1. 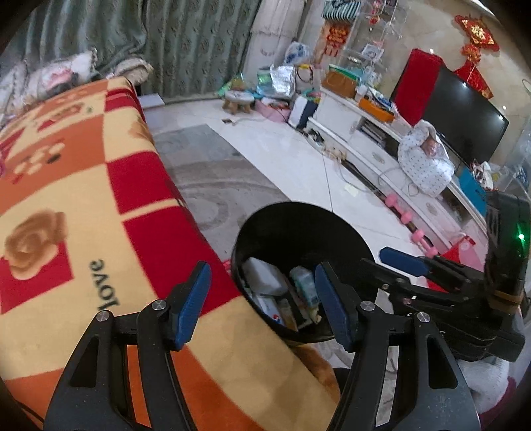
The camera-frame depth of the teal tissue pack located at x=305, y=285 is 35.6 centimetres.
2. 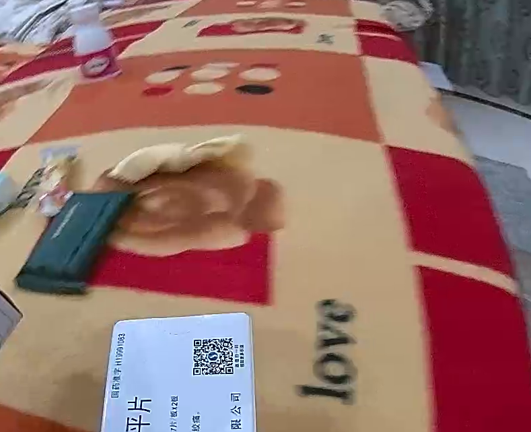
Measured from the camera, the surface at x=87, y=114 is 40.2 centimetres away.
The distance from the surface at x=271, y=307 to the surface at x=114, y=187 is 15.7 centimetres.
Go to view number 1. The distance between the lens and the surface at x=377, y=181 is 131.3 centimetres.
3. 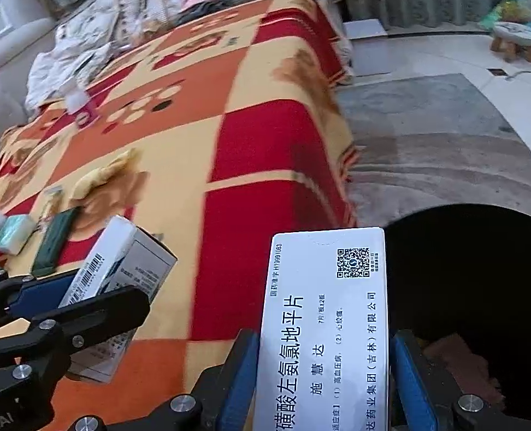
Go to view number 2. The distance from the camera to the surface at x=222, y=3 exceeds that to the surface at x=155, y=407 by 75.6 centimetres.
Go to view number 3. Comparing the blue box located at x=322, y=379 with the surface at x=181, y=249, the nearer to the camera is the blue box located at x=322, y=379.
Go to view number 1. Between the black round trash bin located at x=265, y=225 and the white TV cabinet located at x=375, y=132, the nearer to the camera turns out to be the black round trash bin.
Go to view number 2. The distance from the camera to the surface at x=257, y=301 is 20.5 centimetres.
